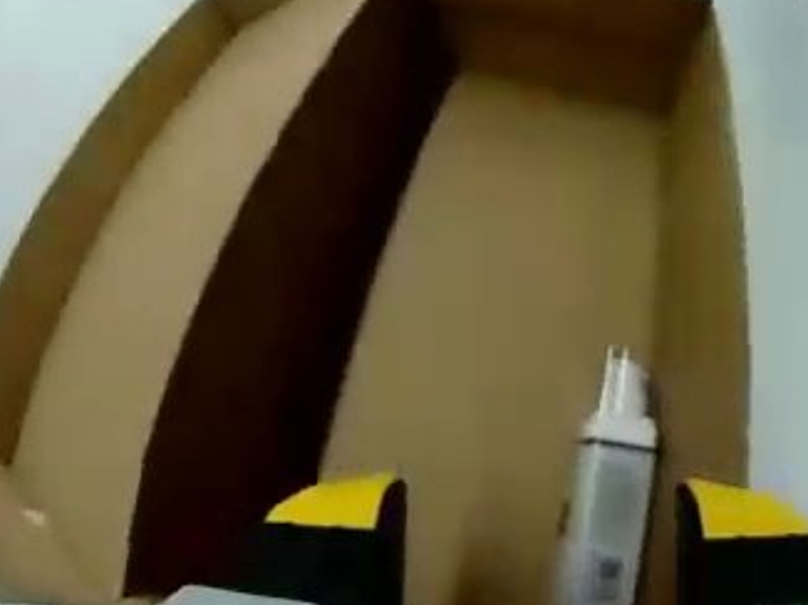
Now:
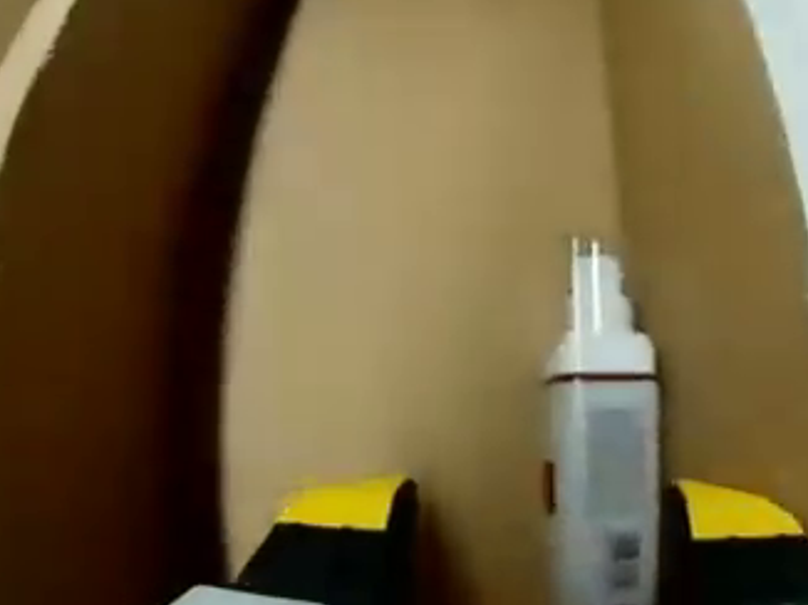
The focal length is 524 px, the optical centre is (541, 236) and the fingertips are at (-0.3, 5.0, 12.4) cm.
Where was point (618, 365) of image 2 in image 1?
[629, 438]
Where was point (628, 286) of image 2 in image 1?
[647, 384]
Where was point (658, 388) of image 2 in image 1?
[655, 459]
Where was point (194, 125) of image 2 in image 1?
[346, 217]
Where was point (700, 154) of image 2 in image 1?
[708, 291]
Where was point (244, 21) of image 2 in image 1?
[386, 139]
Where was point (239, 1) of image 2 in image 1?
[385, 125]
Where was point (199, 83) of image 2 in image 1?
[353, 186]
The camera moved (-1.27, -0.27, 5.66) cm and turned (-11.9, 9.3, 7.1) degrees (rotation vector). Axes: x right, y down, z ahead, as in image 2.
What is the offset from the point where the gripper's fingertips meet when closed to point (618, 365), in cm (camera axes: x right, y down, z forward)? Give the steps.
Same point in image 1: (629, 438)
Lens distortion: too large to triangulate
Estimated depth: about 13.1 cm
Right of the camera = (x - centre x) * depth / focal length = (618 - 541) * 13.1 / 524 = 1.9 cm
Down from the camera = (y - centre y) * depth / focal length = (365 - 236) * 13.1 / 524 = 3.2 cm
From the fingertips = (right, down, depth) - fingertips = (1.9, 3.2, 13.1) - (-0.3, 5.0, 12.4) = (2.2, -1.8, 0.7) cm
Between the fingers? maybe
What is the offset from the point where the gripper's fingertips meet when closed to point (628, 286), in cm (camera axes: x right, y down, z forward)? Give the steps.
Same point in image 1: (647, 384)
Lens distortion: too large to triangulate
Estimated depth: about 17.0 cm
Right of the camera = (x - centre x) * depth / focal length = (628 - 541) * 17.0 / 524 = 2.8 cm
Down from the camera = (y - centre y) * depth / focal length = (286 - 236) * 17.0 / 524 = 1.6 cm
From the fingertips = (right, down, depth) - fingertips = (2.8, 1.6, 17.0) - (-0.3, 5.0, 12.4) = (3.1, -3.4, 4.6) cm
Between the fingers? no
